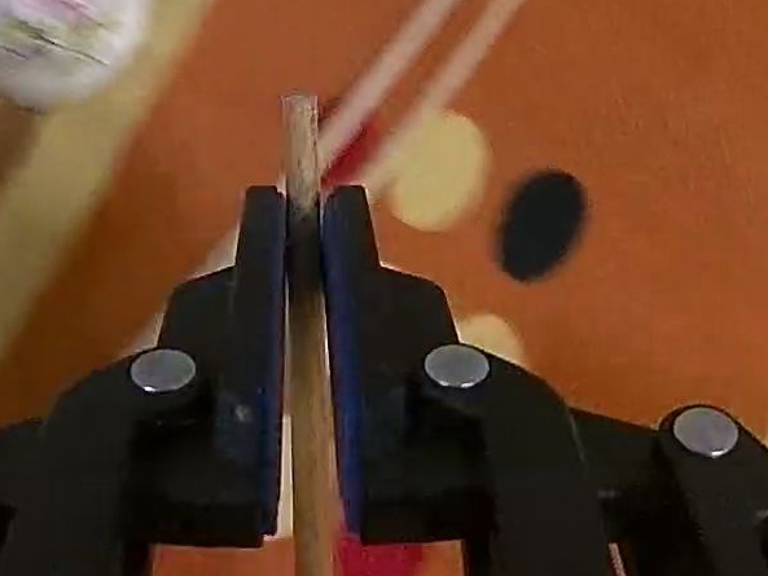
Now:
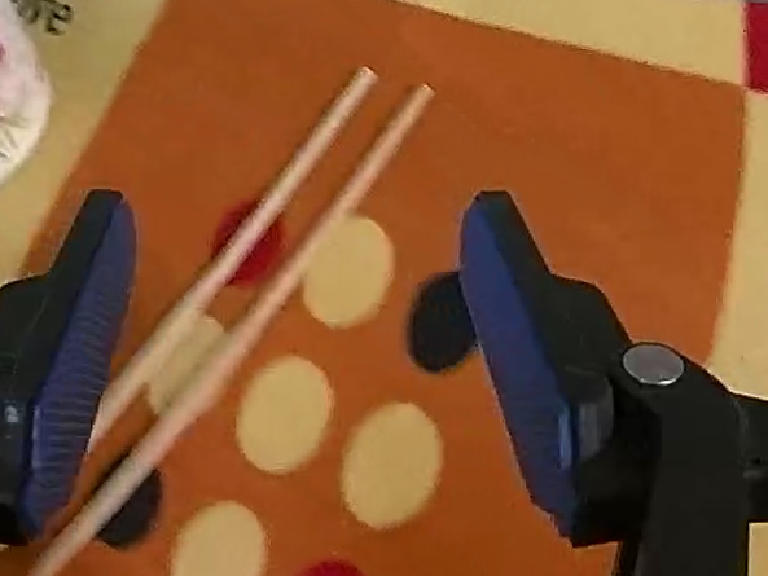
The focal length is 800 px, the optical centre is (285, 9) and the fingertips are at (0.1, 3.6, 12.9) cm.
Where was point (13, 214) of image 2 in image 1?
[109, 122]
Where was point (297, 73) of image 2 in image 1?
out of view
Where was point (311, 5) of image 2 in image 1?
out of view
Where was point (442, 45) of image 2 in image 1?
out of view
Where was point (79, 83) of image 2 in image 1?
out of view
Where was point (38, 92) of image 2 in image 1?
out of view
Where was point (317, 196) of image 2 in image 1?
[411, 91]
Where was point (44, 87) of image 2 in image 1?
out of view
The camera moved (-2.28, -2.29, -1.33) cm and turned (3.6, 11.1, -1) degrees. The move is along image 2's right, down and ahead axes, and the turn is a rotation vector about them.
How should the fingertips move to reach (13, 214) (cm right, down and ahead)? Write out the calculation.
In image 1: (109, 122)
Lens distortion: too large to triangulate
Depth ≈ 32.7 cm
Right of the camera ≈ -11.9 cm
Down from the camera ≈ 8.9 cm
Offset = (right, down, depth) - fingertips = (-11.9, 8.9, 32.7) - (0.1, 3.6, 12.9) = (-12.0, 5.3, 19.8) cm
If I closed now, would that point be between the fingertips? no
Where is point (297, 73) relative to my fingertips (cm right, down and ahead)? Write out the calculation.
In image 1: out of view, so can't triangulate
Depth ≈ 33.7 cm
Right of the camera = (x - centre x) * depth / focal length = (297 - 285) * 33.7 / 800 = 0.5 cm
Down from the camera = (y - centre y) * depth / focal length = (73 - 9) * 33.7 / 800 = 2.7 cm
Offset = (right, down, depth) - fingertips = (0.5, 2.7, 33.7) - (0.1, 3.6, 12.9) = (0.4, -0.9, 20.8) cm
If I closed now, would that point be between the fingertips? no
